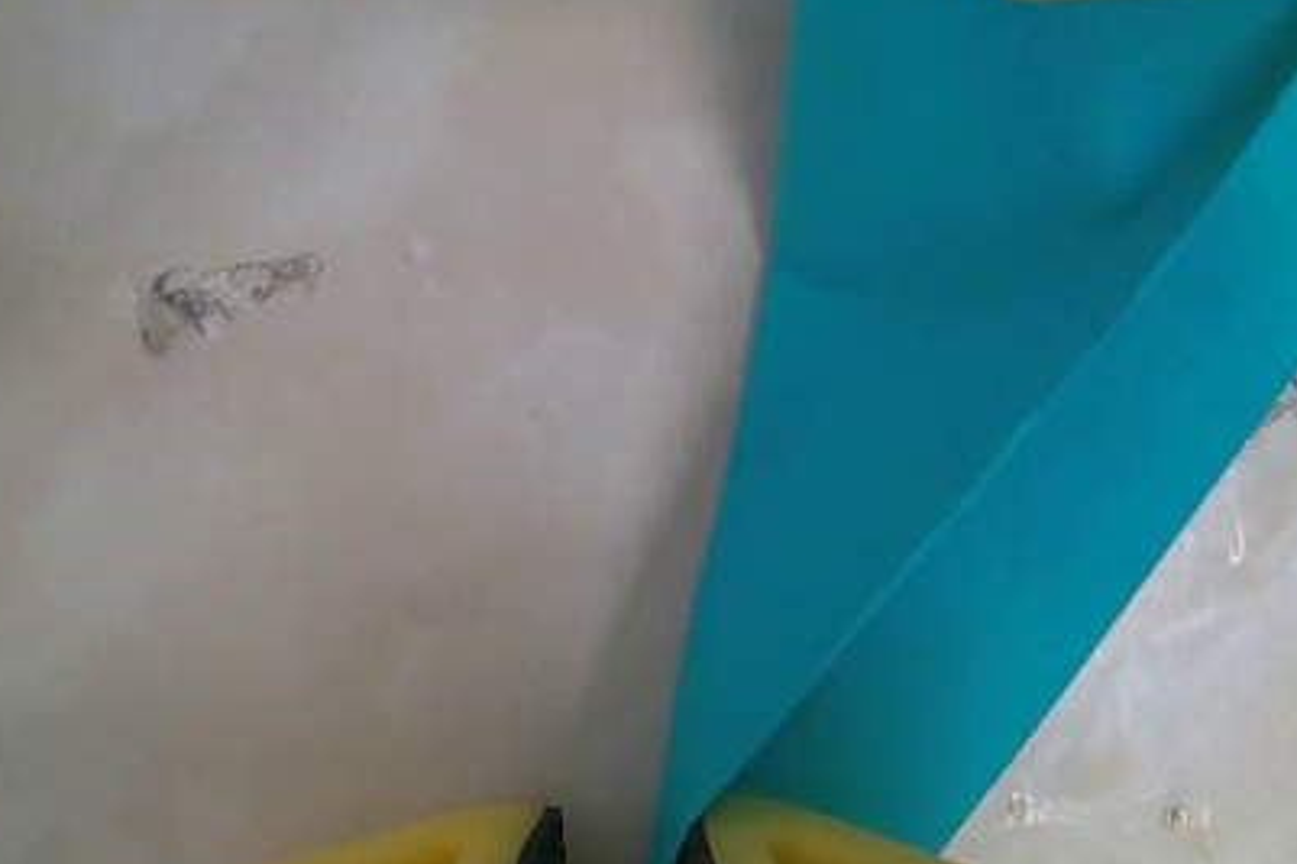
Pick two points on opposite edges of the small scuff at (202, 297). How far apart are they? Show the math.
Physical size ≈ 1.3 cm
Endpoints: (141, 323), (311, 253)
Size in the image = sqrt((311 - 141)^2 + (323 - 253)^2) = 184 px
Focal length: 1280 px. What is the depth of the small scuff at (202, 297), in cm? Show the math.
Depth = focal length * physical size / size in the image = 1280 * 1.3 / 184 = 9.0 cm
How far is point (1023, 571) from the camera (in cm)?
9.5
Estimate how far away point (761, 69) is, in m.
0.092
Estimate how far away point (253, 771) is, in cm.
9.0
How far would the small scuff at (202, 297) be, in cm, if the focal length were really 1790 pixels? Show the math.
Depth = focal length * physical size / size in the image = 1790 * 1.3 / 184 = 12.6 cm
